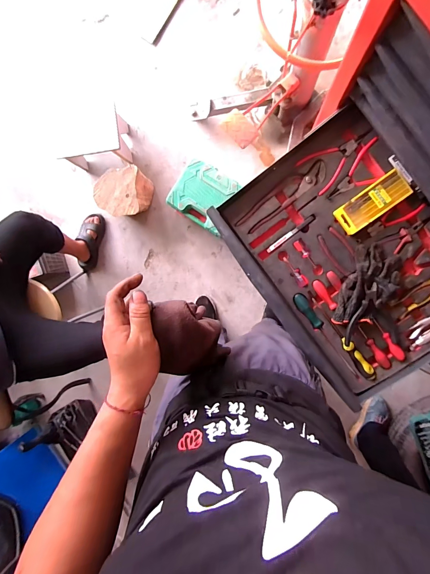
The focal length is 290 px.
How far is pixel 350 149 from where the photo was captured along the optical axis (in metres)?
0.665

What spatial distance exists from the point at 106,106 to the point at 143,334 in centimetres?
152.7

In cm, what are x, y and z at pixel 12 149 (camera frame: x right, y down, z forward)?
(-101.5, -69.1, 146.3)

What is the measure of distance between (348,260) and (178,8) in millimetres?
1470

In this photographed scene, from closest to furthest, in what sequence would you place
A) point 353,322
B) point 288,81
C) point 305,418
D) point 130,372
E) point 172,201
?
point 130,372 → point 305,418 → point 353,322 → point 288,81 → point 172,201

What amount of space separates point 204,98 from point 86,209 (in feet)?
2.638

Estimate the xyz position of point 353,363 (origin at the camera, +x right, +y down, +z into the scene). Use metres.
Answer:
(0.330, 0.182, 0.696)

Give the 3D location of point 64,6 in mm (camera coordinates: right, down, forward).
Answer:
(-726, -1354, 1410)

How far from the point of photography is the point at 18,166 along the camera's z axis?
1482mm

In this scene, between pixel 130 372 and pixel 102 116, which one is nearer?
pixel 130 372

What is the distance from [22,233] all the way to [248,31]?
4.143ft

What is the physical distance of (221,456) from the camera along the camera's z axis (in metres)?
0.312

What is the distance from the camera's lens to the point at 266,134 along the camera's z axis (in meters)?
1.320

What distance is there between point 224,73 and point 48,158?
3.164 ft

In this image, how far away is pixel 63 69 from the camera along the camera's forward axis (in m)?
1.413

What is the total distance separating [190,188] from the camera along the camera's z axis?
1205 mm

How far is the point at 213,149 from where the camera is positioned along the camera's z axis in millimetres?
1350

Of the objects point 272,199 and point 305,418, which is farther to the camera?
point 272,199

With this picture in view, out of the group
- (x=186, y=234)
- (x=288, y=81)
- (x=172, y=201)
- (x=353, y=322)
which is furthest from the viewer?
(x=186, y=234)

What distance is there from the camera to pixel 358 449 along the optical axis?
1.314 metres

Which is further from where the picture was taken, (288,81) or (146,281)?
(146,281)

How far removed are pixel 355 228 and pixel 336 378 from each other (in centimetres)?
35.2

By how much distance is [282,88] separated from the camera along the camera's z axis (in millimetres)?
1015
